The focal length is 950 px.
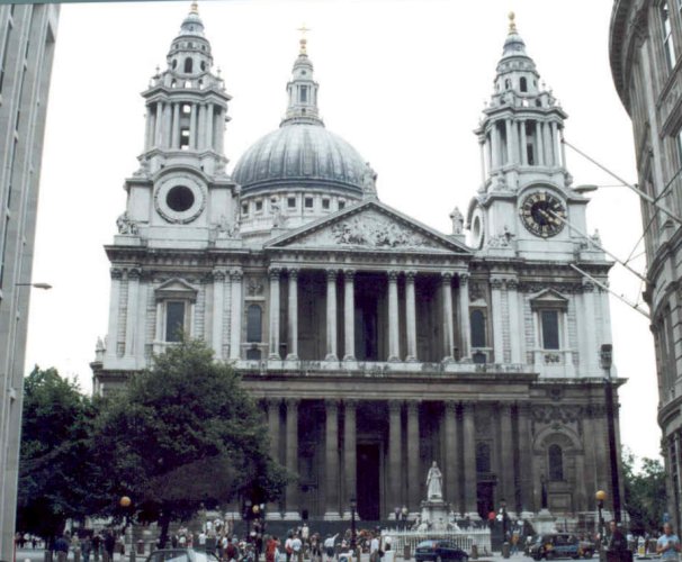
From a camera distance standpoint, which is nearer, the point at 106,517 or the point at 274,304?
the point at 106,517

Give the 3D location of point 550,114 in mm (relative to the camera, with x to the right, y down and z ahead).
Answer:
(16009, -12747, 72250)

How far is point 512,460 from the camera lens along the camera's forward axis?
6044 cm

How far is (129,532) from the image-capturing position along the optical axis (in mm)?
56438

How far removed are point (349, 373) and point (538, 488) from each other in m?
15.0

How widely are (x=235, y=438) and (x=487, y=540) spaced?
13.9m

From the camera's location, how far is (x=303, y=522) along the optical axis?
55.8 m

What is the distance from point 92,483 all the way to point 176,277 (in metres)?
22.6

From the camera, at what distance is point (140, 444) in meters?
43.2

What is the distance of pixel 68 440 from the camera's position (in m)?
45.0

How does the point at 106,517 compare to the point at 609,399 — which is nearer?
the point at 609,399

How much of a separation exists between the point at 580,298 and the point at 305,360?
2012 cm

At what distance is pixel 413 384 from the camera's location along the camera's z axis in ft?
200

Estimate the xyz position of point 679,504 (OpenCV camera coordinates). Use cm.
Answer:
(941, 622, 2636)

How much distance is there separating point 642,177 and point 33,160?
914 inches

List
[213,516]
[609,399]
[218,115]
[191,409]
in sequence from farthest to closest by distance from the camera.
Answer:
[218,115]
[213,516]
[191,409]
[609,399]

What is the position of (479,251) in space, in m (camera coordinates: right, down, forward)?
(9.87, -2.12, 67.25)

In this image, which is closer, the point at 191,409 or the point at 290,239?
the point at 191,409

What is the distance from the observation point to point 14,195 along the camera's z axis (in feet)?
114

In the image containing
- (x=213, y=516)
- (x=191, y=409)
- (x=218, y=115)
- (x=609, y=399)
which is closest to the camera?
(x=609, y=399)

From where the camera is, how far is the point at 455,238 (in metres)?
66.0

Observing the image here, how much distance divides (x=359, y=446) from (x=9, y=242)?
3492 cm

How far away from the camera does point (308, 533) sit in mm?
53188
